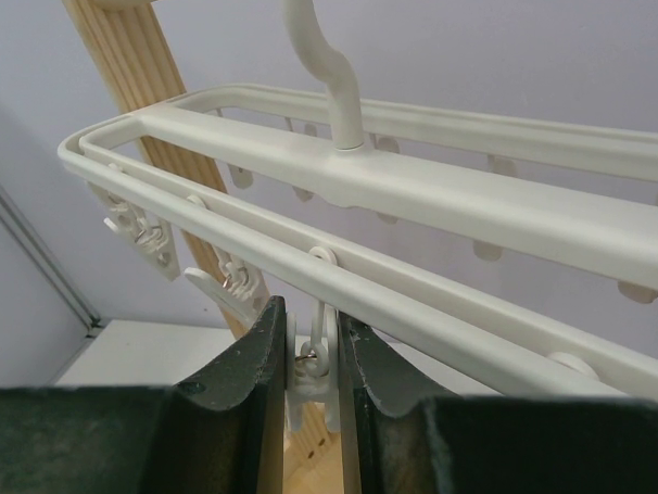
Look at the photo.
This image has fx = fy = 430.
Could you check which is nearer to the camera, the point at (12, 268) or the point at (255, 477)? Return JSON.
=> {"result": "point at (255, 477)"}
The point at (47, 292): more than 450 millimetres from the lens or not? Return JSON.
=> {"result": true}
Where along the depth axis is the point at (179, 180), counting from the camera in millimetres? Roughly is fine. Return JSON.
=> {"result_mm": 186}
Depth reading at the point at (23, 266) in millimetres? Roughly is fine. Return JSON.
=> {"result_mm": 858}
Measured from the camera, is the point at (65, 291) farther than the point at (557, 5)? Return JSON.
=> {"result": true}
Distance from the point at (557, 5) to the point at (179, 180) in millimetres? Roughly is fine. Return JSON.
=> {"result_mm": 369}
